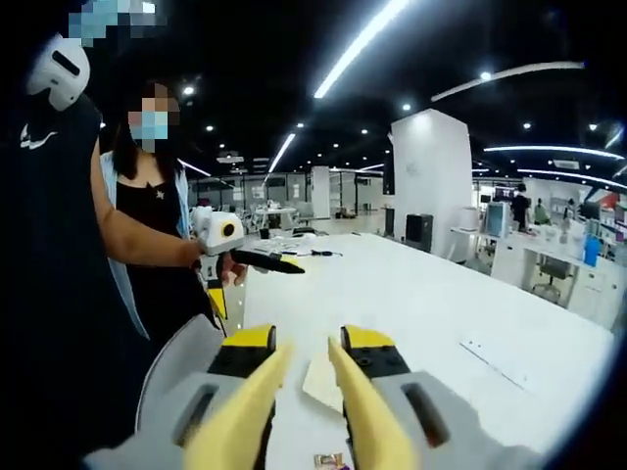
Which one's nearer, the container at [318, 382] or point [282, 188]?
Looks like the container at [318, 382].
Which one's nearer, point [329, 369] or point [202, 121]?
Looks like point [329, 369].
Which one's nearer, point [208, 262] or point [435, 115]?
Looks like point [208, 262].
